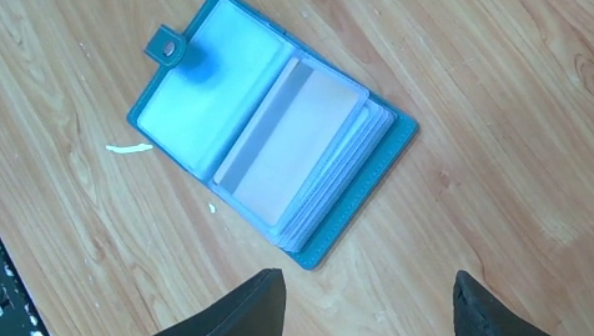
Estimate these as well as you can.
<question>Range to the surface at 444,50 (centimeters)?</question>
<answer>30.3 cm.</answer>
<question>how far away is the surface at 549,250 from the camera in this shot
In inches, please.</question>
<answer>10.4 in.</answer>
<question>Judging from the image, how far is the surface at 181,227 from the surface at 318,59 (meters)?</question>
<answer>0.132 m.</answer>
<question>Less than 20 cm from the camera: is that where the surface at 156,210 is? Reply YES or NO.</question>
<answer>NO.</answer>
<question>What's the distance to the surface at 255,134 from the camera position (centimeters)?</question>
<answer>32.0 cm.</answer>
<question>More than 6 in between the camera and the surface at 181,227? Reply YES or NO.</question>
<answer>YES.</answer>
